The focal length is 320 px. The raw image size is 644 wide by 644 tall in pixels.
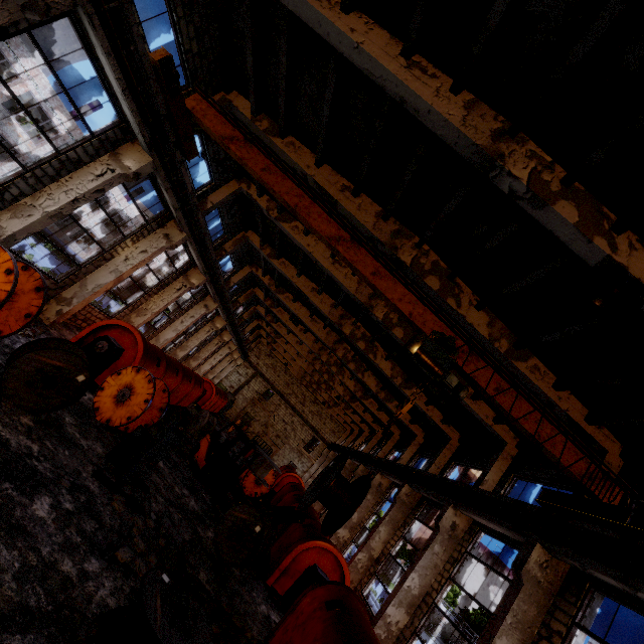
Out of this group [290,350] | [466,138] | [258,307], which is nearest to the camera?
[466,138]

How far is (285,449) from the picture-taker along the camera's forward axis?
4203 cm

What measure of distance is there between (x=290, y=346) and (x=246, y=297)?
10258mm

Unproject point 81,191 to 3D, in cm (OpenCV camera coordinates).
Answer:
(-729, -394, 974)

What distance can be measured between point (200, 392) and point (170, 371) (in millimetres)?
7966

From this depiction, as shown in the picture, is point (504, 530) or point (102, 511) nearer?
point (102, 511)

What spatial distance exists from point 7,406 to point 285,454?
3837cm

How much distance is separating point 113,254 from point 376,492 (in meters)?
20.1

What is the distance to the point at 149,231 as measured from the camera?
14.2m

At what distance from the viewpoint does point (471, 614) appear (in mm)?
64812

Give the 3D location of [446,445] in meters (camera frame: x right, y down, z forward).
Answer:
(7.00, 6.94, 18.14)

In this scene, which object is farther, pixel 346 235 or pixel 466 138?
pixel 346 235

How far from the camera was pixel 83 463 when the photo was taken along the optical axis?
7445 mm

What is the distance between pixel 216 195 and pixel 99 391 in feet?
32.7

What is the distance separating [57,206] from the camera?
950 centimetres

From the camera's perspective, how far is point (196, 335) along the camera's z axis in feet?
87.7

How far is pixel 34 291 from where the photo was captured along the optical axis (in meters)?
7.34

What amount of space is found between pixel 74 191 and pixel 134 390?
6.31 m

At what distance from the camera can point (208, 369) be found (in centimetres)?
3494

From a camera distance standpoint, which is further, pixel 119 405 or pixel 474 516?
pixel 474 516

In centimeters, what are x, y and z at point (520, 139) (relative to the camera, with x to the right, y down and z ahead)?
(414, -380, 671)

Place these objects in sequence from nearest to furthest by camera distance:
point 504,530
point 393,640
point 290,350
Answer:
point 504,530 < point 393,640 < point 290,350

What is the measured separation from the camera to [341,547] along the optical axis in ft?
64.4
